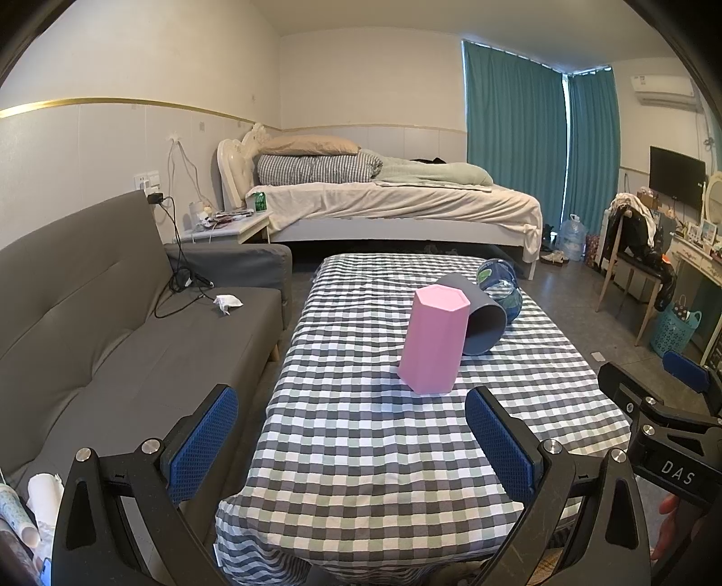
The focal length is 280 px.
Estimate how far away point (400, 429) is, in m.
0.225
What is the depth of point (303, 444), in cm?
21.4
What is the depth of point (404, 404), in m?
0.251
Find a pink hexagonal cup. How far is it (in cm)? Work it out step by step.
Pixel: (429, 363)
Opposite edges: (406, 334), (463, 346)
Span in the image = sqrt((463 - 406)**2 + (346 - 334)**2) = 58 px
Physical span ~ 5.5 cm
Depth = focal length * physical span / span in the image = 280 * 5.5 / 58 = 26.6 cm
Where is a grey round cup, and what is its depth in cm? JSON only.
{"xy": [487, 316], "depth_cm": 31.7}
